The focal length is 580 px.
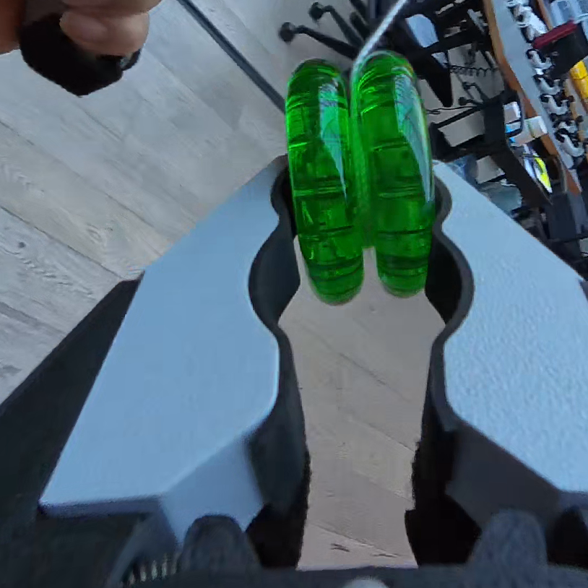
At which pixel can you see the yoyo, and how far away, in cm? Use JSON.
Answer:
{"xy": [358, 177], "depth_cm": 11.1}

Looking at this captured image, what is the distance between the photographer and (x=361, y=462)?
5.898 ft

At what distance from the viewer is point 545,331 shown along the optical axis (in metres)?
0.08

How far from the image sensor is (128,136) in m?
1.43

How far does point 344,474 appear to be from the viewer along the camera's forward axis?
67.58 inches

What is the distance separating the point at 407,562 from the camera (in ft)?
5.98

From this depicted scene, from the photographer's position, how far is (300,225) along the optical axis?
112 mm

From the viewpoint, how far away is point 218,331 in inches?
3.48
